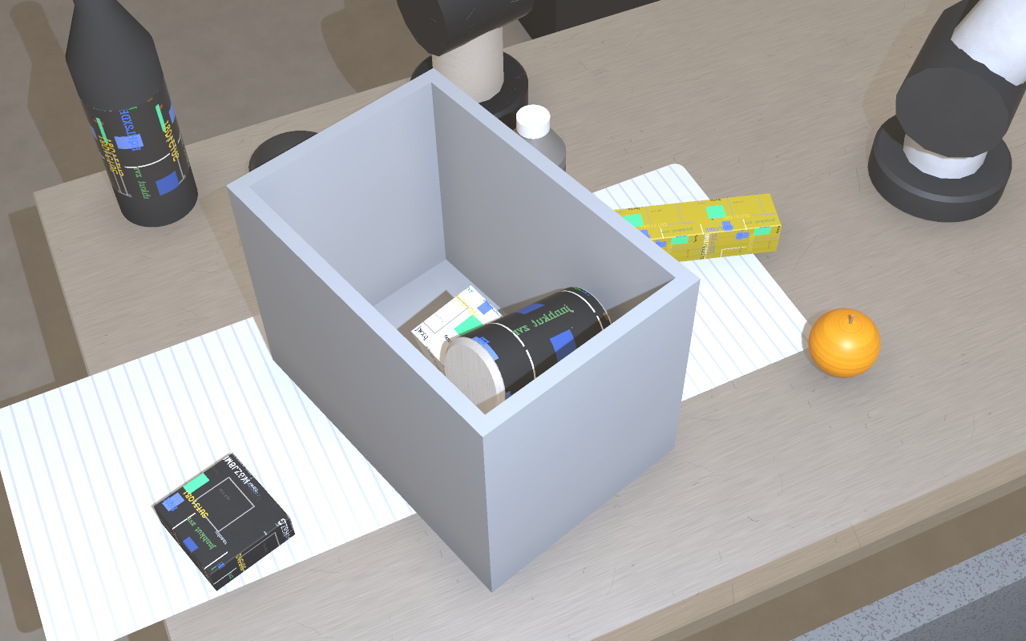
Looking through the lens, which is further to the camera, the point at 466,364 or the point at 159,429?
the point at 159,429

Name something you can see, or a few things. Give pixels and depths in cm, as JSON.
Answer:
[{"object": "box", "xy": [224, 521], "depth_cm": 100.8}]

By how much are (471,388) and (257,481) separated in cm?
21.1

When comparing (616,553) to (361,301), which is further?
(616,553)

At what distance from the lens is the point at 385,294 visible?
1.175 m

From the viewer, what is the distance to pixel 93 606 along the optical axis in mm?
995

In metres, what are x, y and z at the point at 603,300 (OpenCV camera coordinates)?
(0.071, -0.015, 1.008)

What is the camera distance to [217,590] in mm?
1001

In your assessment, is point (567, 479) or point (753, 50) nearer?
point (567, 479)

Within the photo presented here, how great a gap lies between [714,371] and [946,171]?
1.012 feet

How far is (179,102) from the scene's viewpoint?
8.032 ft

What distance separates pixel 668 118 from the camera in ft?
4.352

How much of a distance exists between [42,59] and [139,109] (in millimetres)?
1555

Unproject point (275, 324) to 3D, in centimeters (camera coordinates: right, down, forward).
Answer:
(-19.8, 0.4, 107.1)

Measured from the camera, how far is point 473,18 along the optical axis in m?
1.191

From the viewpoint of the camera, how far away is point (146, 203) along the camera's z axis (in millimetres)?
1215

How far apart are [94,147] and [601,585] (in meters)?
1.694

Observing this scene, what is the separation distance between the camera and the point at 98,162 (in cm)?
235.1
